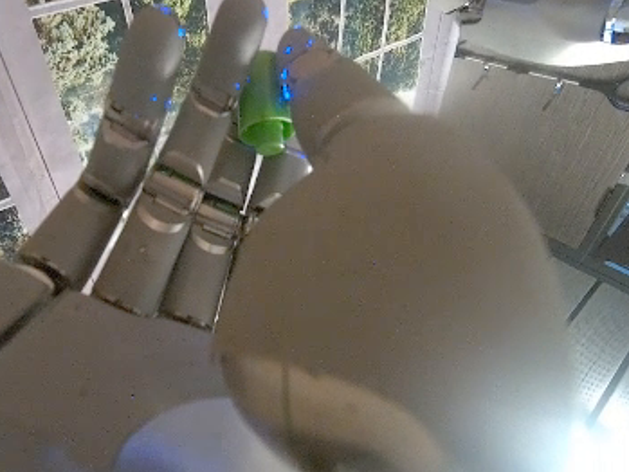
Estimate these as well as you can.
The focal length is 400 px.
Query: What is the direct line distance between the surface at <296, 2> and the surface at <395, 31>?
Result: ~287 mm
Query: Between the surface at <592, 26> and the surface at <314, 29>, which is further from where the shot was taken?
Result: the surface at <314, 29>
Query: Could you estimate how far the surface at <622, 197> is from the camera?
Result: ~1725 mm
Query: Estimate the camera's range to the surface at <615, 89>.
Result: ~1595 mm
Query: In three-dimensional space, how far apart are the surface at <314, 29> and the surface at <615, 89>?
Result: ~1333 mm
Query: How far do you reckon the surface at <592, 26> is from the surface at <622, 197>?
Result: ~1769 mm
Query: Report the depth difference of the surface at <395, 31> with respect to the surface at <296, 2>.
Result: ~213 mm
